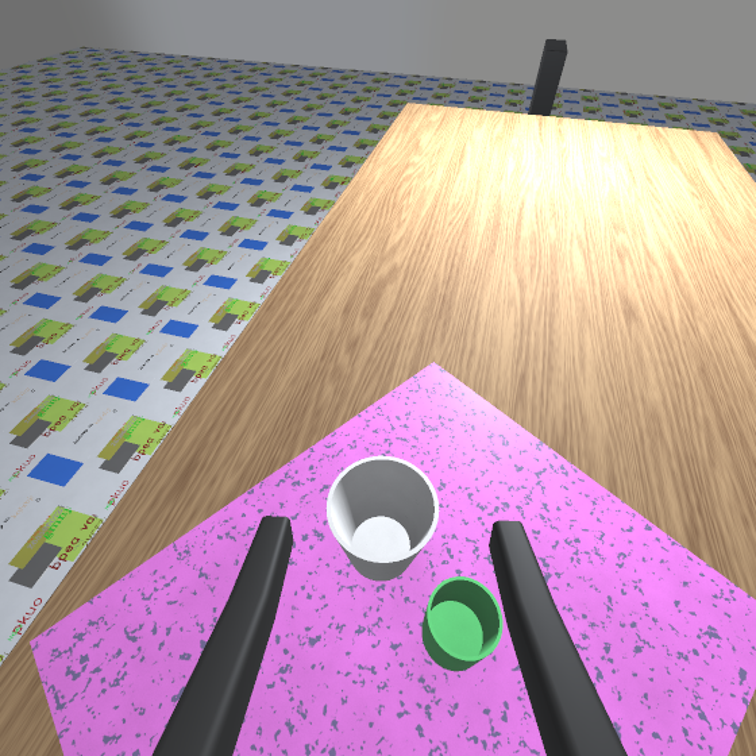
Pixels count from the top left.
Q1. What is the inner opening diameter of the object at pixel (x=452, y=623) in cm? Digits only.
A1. 4.2

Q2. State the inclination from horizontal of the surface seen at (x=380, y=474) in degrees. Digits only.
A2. 81

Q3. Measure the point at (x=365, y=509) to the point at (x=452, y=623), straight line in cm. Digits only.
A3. 10.2

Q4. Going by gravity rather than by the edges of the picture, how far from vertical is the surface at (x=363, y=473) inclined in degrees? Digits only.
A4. 9

